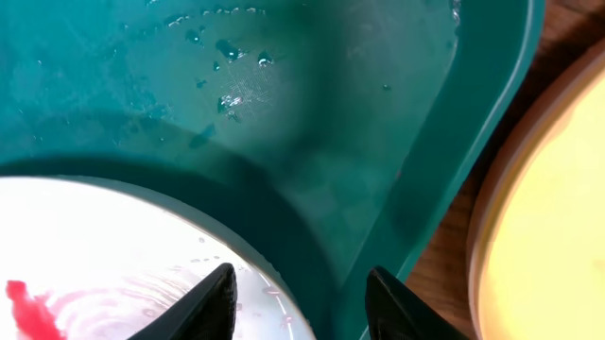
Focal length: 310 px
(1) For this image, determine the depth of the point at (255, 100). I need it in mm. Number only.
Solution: 106
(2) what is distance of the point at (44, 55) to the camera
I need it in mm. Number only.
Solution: 102
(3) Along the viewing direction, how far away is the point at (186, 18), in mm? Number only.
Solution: 97
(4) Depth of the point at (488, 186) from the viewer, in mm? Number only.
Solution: 107
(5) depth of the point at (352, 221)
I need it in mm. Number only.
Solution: 121
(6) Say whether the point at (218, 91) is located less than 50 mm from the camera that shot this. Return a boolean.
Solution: False
